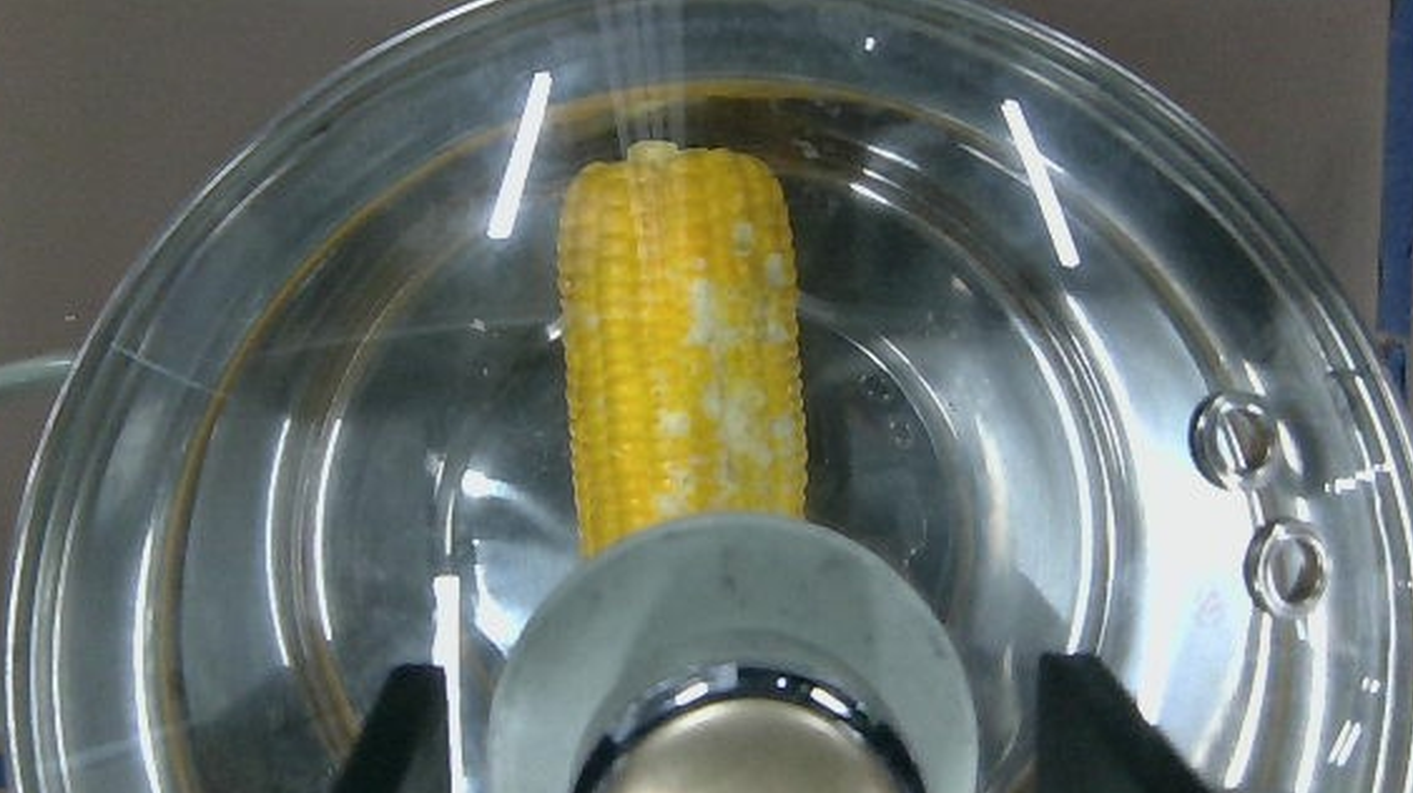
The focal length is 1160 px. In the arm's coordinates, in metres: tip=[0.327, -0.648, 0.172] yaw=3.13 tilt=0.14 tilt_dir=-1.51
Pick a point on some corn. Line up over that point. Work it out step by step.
Corn: pixel (678, 277)
Going straight down, the gripper lands at: (741, 706)
Error right in the picture ≈ -0.007 m
Error up in the picture ≈ 0.062 m
Picture right, in the arm's axes = (cos(yaw), sin(yaw)) = (cos(3.13), sin(3.13)) = (-1.000, 0.012)
Picture up, in the arm's axes = (-sin(yaw), cos(yaw)) = (-0.012, -1.000)
Move = error right * picture right + error up * picture up = -0.007 * (-1.000, 0.012) + 0.062 * (-0.012, -1.000) = (0.006, -0.062) m
Target = tip + move = (0.327, -0.648) + (0.006, -0.062) = (0.333, -0.710) m
Length of the move = sqrt(0.006^2 + (-0.062)^2) = 0.062 m
Already lined up (within 0.02 m)? 0.062 >= 0.02, so no
